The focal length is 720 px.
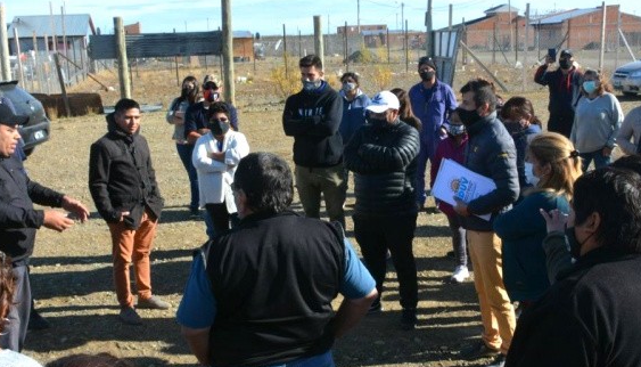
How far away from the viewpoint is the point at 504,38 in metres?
53.8

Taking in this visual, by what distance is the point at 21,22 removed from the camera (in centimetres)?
5052

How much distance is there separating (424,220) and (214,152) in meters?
3.00

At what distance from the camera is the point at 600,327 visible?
6.89 ft

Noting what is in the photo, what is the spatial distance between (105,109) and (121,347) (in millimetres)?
16402

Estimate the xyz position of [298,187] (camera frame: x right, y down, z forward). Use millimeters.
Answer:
(-205, 39, 6908)

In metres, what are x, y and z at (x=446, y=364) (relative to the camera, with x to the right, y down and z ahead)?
(0.90, 1.28, 5.06)

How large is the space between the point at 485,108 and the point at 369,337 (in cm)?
199

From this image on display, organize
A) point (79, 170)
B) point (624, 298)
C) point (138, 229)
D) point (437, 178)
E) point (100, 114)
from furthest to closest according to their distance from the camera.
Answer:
point (100, 114)
point (79, 170)
point (138, 229)
point (437, 178)
point (624, 298)

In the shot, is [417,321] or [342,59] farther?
[342,59]

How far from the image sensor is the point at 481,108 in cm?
483

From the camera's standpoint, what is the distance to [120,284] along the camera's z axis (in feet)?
19.4

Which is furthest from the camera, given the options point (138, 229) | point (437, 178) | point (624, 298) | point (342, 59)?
point (342, 59)

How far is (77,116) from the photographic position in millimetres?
19896

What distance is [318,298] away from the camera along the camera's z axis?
2.87 m

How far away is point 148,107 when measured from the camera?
2113 centimetres

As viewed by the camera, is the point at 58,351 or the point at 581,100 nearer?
the point at 58,351

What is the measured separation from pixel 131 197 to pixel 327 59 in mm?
39509

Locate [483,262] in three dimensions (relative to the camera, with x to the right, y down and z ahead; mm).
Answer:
(1115, 542, 4891)

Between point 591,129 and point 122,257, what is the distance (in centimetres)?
484

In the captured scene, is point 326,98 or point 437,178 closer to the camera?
point 437,178

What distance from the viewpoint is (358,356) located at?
527cm

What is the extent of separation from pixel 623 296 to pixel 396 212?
3.35m
